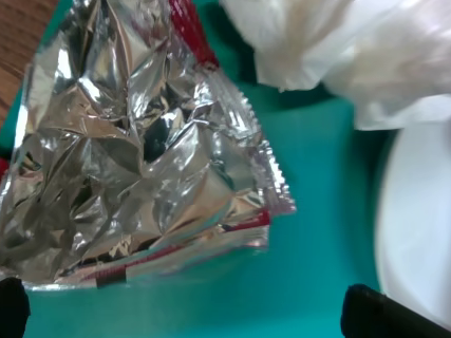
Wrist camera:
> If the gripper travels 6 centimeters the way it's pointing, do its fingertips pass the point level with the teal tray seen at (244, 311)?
yes
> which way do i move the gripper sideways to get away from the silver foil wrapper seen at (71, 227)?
right
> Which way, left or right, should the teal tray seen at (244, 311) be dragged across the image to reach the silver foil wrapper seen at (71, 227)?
left
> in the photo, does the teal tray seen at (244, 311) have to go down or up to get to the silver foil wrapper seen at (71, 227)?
up
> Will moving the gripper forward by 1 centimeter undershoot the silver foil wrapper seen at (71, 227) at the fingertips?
yes
